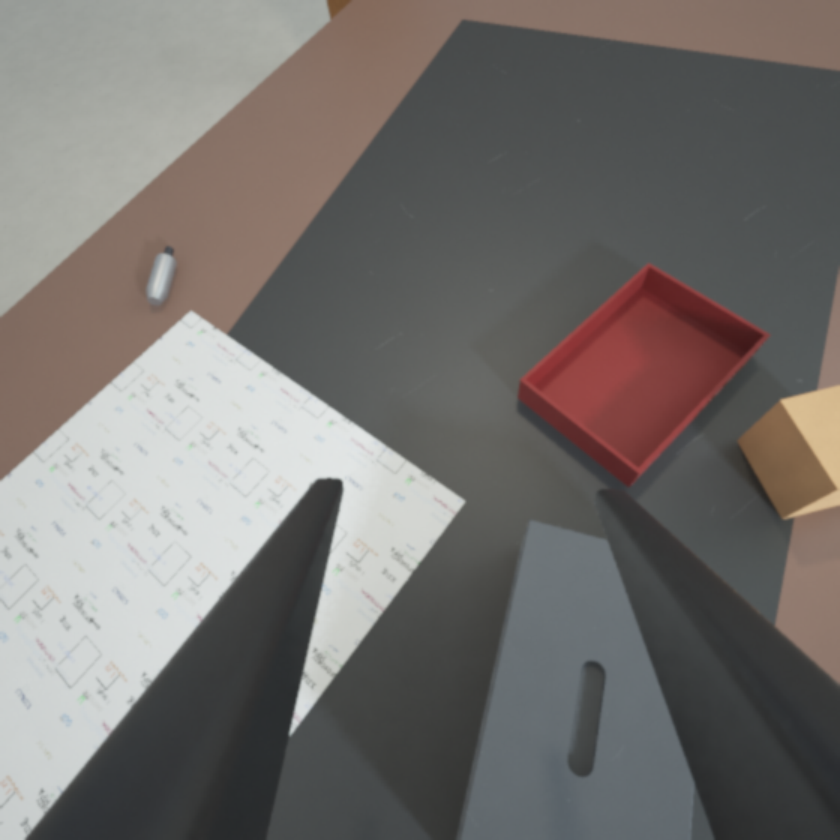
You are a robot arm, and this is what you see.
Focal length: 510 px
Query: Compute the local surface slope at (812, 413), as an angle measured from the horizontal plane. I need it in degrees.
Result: 0°
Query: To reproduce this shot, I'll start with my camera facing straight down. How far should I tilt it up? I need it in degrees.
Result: 28°
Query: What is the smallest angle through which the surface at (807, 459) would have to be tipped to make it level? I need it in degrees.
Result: 89°
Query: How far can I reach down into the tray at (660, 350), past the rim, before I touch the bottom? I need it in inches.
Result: 0.6 inches
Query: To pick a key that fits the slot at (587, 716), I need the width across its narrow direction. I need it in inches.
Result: 0.3 inches
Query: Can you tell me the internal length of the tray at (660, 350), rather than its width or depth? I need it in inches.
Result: 3.9 inches
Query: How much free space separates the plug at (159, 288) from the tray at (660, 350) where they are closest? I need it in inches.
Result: 8.9 inches
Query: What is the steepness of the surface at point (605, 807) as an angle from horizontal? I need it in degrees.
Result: 0°
